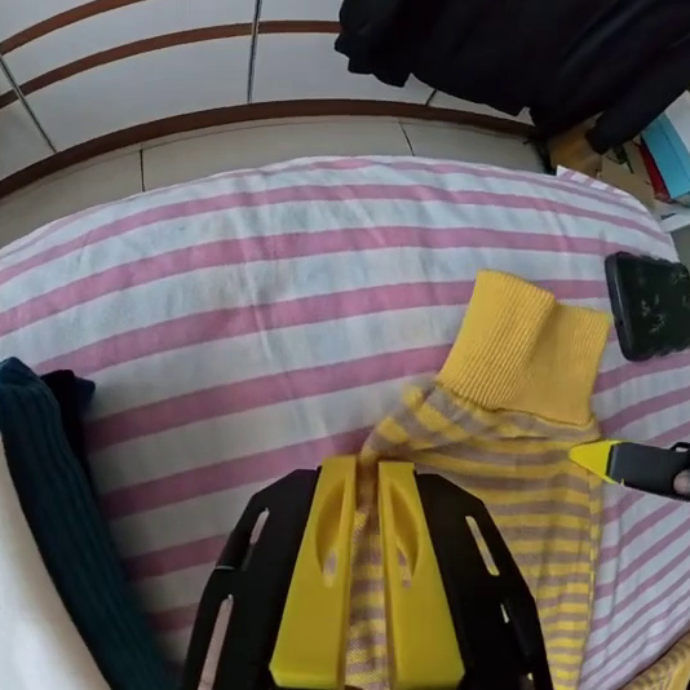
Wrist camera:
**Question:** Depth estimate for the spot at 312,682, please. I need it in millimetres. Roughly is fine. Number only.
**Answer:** 45

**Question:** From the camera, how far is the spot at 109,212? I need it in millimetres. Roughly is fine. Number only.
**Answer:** 140

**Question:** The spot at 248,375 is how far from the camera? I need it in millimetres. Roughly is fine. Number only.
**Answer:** 131

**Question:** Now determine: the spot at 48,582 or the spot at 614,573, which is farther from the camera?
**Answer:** spot at 614,573

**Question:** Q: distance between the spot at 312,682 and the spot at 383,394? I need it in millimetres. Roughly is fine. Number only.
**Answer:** 107

